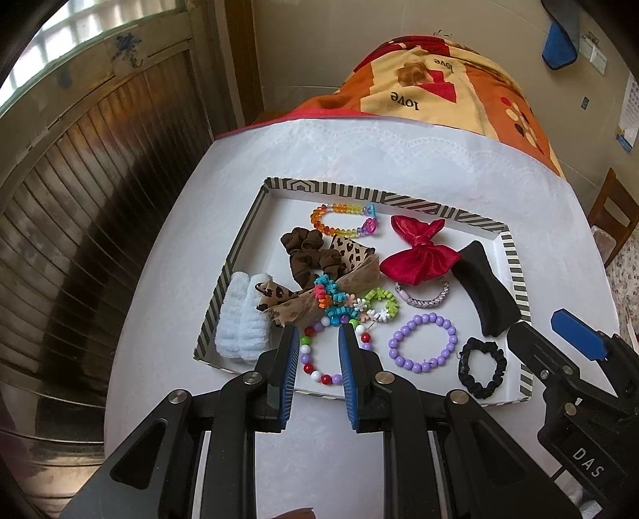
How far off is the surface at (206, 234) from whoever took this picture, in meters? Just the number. 0.285
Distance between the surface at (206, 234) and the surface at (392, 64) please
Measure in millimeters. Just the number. 510
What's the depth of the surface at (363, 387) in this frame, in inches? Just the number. 2.9
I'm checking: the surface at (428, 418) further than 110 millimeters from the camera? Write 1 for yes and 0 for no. 0
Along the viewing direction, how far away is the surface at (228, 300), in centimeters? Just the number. 20.9
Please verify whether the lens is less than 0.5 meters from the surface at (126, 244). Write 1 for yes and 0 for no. 1
